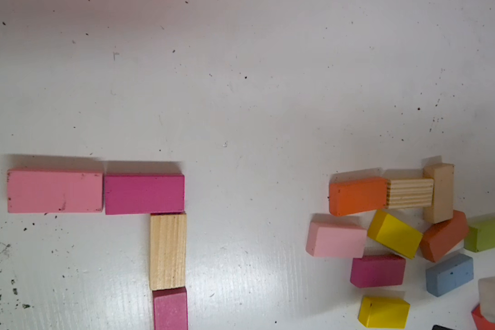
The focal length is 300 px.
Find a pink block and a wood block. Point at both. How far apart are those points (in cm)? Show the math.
Pink block: pixel (41, 192), depth ≈ 21.3 cm
Wood block: pixel (168, 226), depth ≈ 24.6 cm
Difference across the image ≈ 8.6 cm
Depth difference = 24.6 - 21.3 = 3.3 cm
Total distance = √(difference across the image² + depth difference²) = √(8.6² + 3.3²) = 9.2 cm
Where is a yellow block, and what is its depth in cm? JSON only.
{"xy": [391, 231], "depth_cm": 31.9}
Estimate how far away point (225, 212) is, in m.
0.27
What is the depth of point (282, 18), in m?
0.27
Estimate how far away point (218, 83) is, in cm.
25.6
